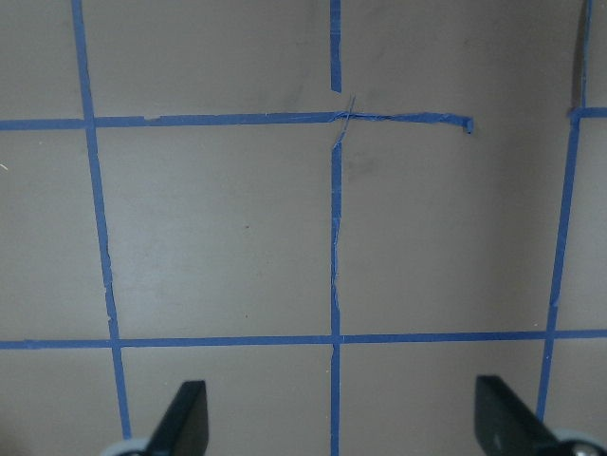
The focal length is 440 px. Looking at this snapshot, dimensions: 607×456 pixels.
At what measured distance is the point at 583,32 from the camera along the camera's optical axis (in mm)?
420

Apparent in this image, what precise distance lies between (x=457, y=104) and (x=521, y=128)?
70 millimetres

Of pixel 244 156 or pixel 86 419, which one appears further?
pixel 86 419

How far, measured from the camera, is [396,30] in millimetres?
420

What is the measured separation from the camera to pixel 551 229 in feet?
1.530

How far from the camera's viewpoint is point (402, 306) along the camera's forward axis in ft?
1.596

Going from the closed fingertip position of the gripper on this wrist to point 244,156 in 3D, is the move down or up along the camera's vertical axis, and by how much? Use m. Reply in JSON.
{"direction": "up", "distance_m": 0.132}

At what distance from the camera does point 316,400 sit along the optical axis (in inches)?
20.23

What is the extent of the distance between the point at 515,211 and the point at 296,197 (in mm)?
230

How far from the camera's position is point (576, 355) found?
19.75 inches

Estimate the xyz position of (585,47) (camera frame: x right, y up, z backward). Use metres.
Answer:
(0.272, 0.176, -0.423)

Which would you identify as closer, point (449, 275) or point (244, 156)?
point (244, 156)

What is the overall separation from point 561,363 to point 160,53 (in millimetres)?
546

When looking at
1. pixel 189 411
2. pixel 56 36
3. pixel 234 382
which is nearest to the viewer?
pixel 189 411

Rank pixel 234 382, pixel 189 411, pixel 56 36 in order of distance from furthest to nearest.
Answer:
pixel 234 382 > pixel 56 36 > pixel 189 411

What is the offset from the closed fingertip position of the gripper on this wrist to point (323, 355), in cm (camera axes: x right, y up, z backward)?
(0.9, -8.5, -34.0)

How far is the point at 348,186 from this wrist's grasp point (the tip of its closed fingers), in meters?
0.314

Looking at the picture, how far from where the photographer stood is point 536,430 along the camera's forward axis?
0.111m

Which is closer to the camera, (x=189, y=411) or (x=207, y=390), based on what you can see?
(x=189, y=411)

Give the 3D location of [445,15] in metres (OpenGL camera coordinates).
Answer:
(0.133, 0.203, -0.417)

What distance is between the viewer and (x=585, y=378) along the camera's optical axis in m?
0.509

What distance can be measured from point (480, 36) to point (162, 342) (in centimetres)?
45.9

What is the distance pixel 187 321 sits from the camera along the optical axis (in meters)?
0.490

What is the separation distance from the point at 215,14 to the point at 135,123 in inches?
5.16

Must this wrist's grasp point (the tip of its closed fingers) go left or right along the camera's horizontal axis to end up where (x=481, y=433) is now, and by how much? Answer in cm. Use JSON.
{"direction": "right", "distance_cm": 4.4}

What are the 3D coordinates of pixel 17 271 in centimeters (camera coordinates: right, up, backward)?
(-31.1, -4.5, -47.5)

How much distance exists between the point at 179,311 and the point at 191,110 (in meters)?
0.215
